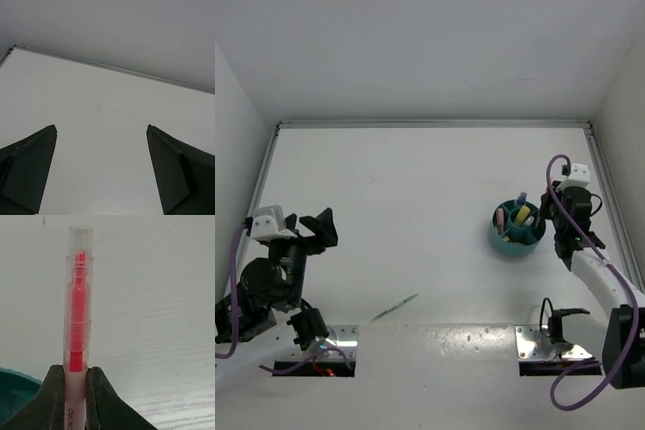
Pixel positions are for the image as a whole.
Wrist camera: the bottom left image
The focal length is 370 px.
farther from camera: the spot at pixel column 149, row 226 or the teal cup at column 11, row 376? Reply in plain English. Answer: The spot at pixel column 149, row 226, it's more distant.
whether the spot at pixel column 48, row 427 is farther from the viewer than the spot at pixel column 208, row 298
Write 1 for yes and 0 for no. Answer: 0
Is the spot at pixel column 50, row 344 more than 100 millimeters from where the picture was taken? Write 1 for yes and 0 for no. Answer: 1
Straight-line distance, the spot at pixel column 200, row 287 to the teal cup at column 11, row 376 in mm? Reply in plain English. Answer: Just about 175 millimeters.
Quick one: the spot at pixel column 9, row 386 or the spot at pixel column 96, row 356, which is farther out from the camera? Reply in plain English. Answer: the spot at pixel column 96, row 356
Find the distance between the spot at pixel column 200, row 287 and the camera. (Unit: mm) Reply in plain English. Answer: The camera is 304 millimeters from the spot at pixel column 200, row 287.
